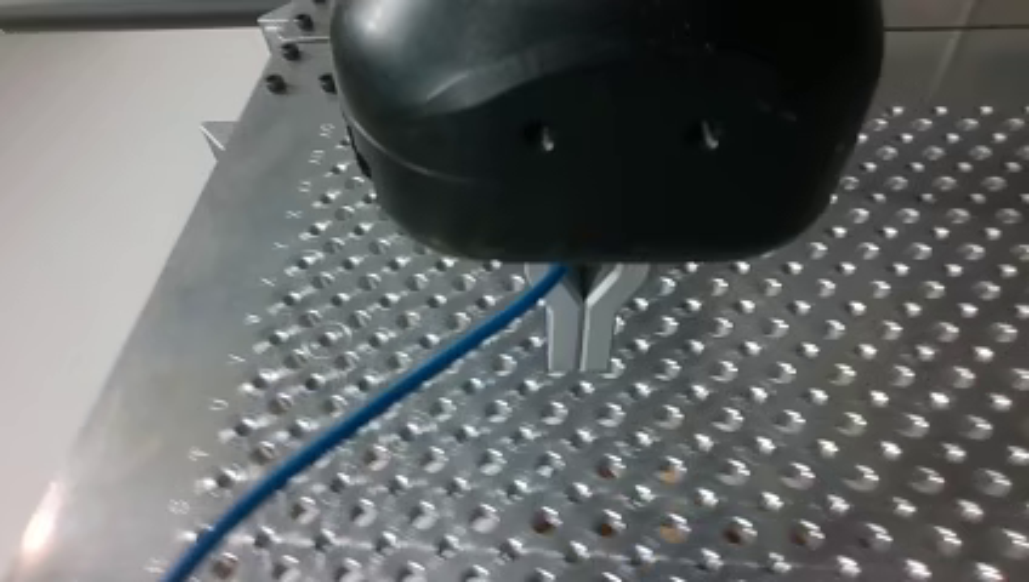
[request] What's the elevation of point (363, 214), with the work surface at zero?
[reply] 0.000 metres
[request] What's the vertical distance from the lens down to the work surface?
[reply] 0.227 metres
